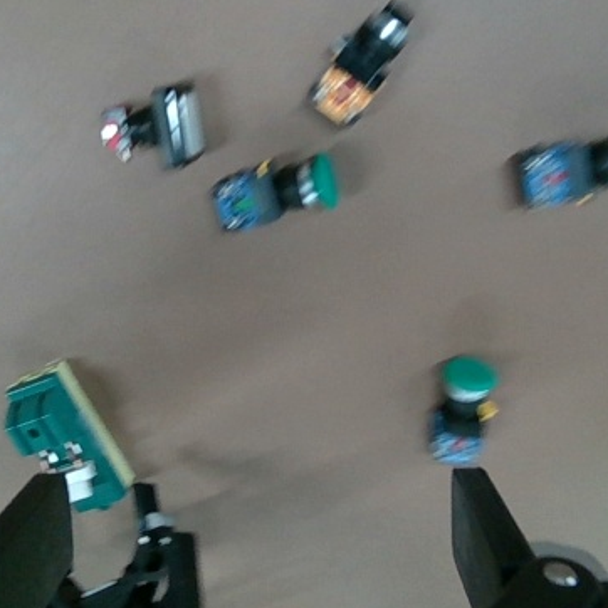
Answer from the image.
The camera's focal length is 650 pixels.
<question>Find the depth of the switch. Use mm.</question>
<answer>482 millimetres</answer>
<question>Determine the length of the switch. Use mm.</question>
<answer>122 millimetres</answer>
